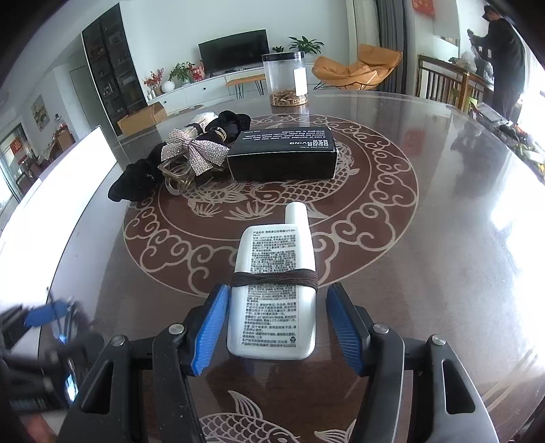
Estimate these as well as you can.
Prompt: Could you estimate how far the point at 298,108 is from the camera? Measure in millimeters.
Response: Roughly 371 millimeters

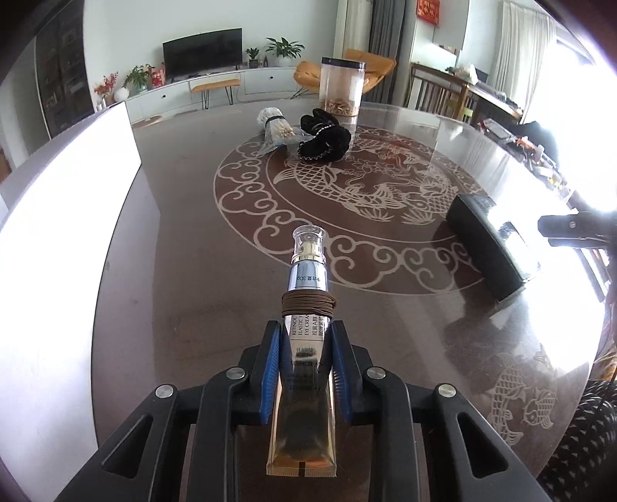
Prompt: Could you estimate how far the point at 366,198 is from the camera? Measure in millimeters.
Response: Roughly 212 millimeters

